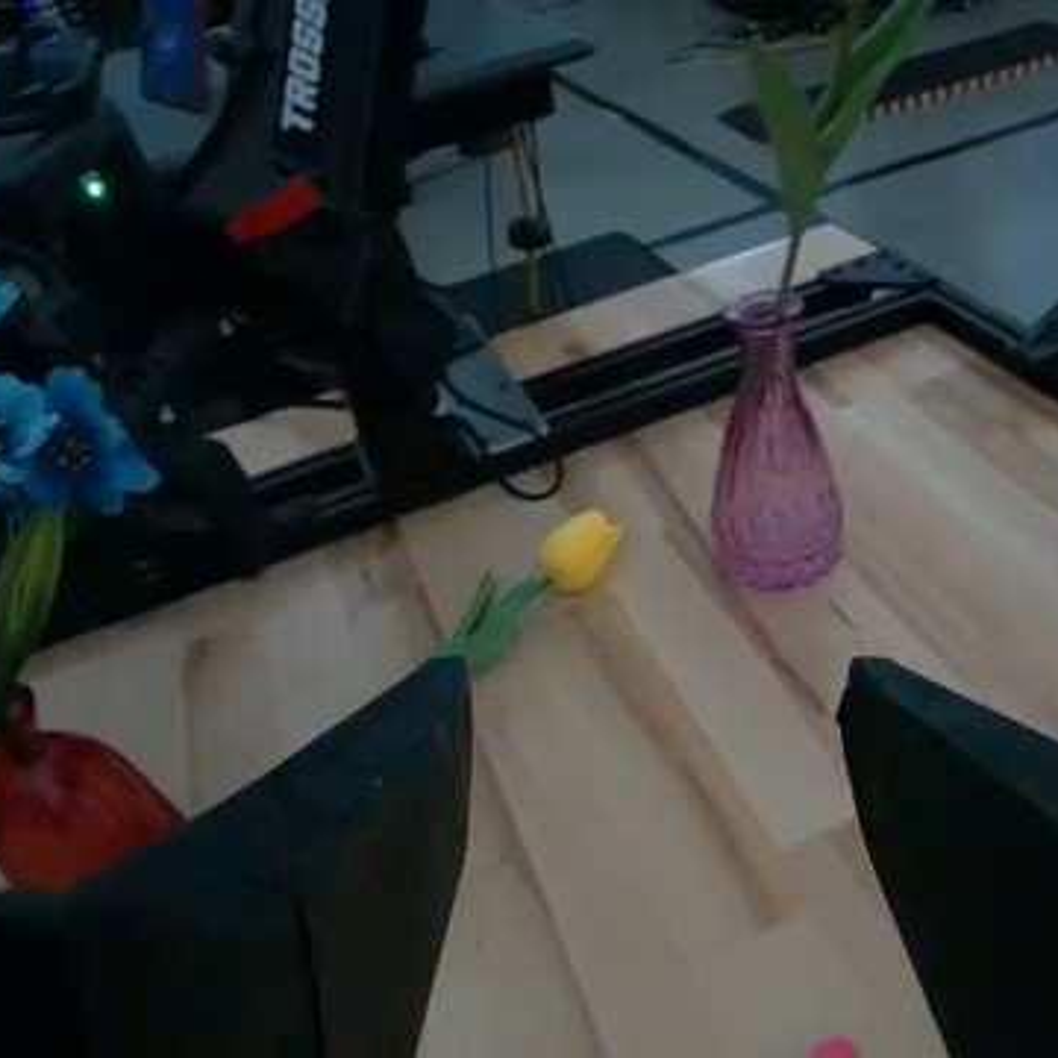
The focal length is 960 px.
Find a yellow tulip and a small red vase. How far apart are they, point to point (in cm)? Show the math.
Yellow tulip: at (577, 551), depth ≈ 49.6 cm
Small red vase: at (66, 809), depth ≈ 37.4 cm
Gap in the image plane ≈ 22.5 cm
Depth gap = 49.6 - 37.4 = 12.2 cm
Distance = sqrt(gap in the image plane^2 + depth gap^2) = sqrt(22.5^2 + 12.2^2) = 25.6 cm
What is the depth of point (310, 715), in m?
0.476
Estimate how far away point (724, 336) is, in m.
0.659
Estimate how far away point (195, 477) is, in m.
0.355
